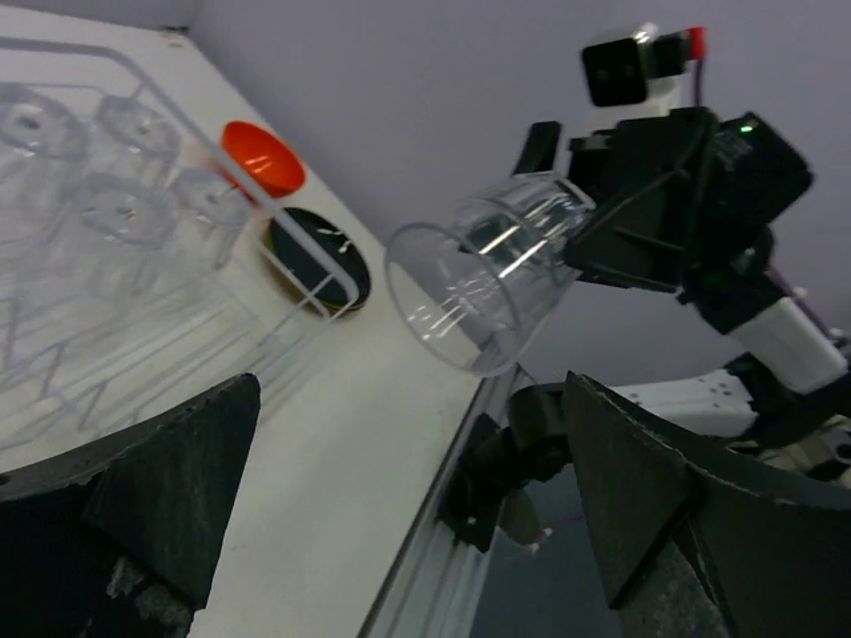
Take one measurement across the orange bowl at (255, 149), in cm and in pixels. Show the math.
Actual size: about 11.1 cm
Edge pixels: (230, 122), (297, 189)
Size in pixels = sqrt((297 - 230)^2 + (189 - 122)^2) = 95 px
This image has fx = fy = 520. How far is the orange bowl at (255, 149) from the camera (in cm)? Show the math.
Depth = focal length * actual size / size in pixels = 520 * 11.1 / 95 = 60.8 cm
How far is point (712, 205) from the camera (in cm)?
34.9
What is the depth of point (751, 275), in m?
0.391
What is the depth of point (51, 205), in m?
0.344
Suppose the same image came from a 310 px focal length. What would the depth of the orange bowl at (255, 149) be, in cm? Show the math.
Depth = focal length * actual size / size in pixels = 310 * 11.1 / 95 = 36.2 cm
